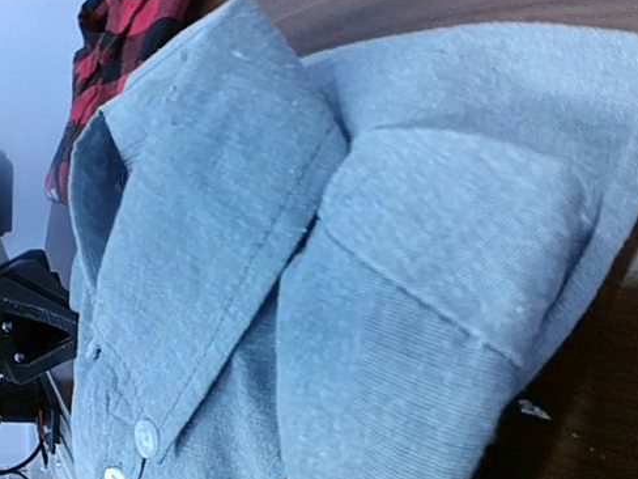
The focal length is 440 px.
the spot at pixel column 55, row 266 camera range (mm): 528
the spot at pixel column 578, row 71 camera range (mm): 89
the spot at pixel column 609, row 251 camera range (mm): 83
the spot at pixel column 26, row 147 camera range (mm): 633
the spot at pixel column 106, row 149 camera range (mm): 165
